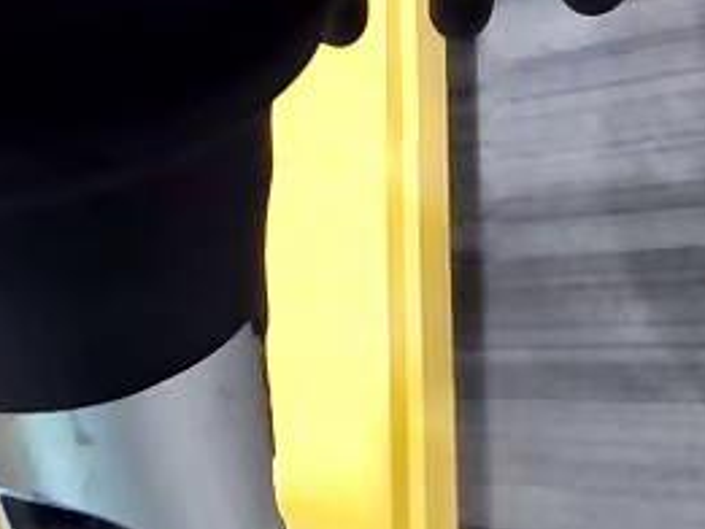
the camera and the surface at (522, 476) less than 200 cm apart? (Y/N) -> Y
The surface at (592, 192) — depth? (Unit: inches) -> Estimated at 25 in.
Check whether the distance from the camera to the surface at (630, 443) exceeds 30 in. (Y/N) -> N
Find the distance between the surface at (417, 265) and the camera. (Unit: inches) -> The camera is 18 in from the surface at (417, 265).
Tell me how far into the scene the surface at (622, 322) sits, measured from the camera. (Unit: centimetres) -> Close to 61 cm.
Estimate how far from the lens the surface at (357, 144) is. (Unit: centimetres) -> Roughly 49 cm from the viewpoint.
